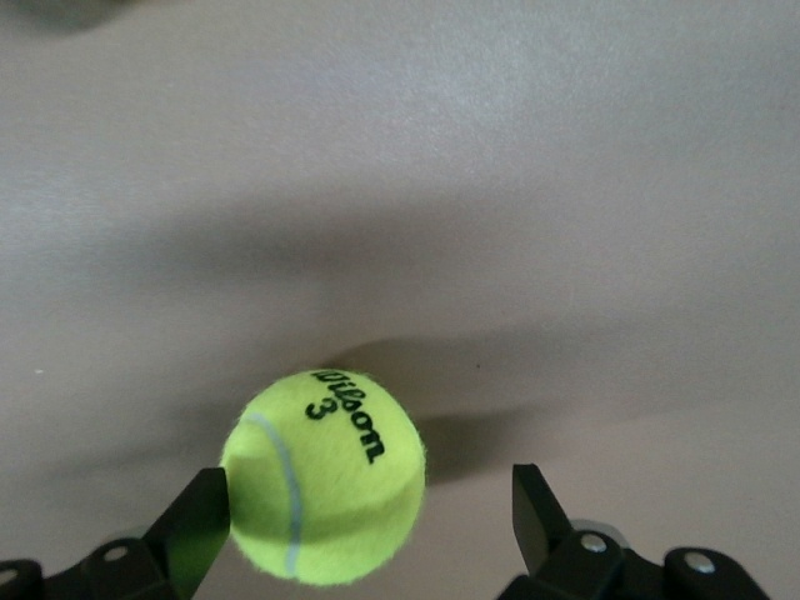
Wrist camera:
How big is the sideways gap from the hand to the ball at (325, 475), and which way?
Left by 11 mm.
